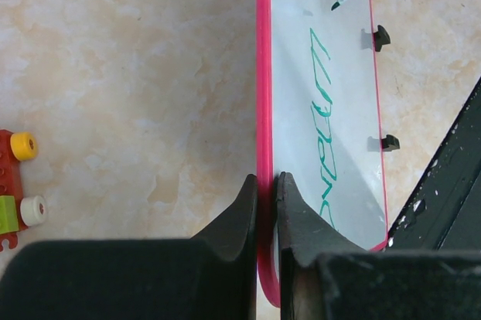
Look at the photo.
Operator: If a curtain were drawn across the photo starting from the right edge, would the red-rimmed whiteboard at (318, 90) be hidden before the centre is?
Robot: Yes.
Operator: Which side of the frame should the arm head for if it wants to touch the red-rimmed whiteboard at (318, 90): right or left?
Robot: Right.
